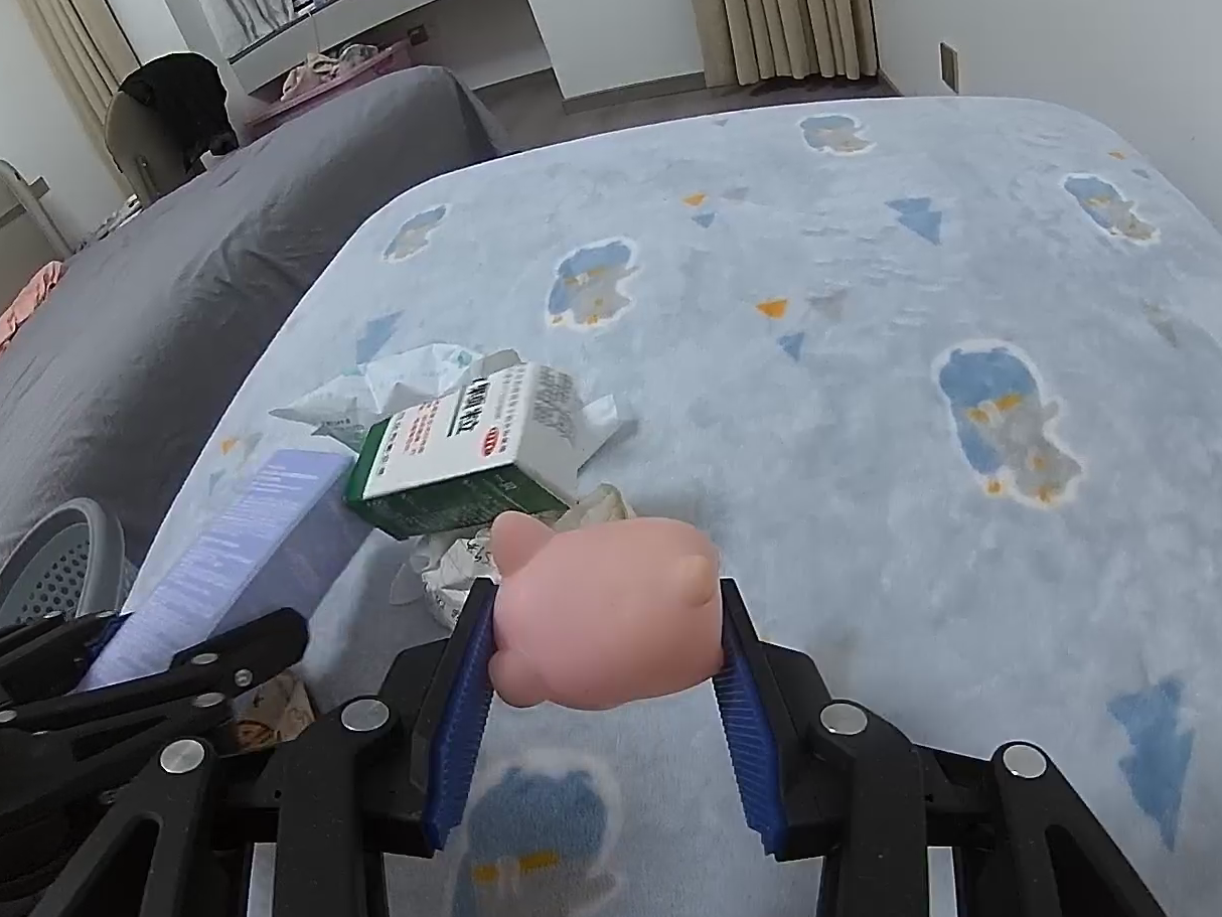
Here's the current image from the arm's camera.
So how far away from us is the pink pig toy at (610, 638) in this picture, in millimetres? Roughly 93 millimetres
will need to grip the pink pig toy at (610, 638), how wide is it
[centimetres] Roughly 3.8 centimetres
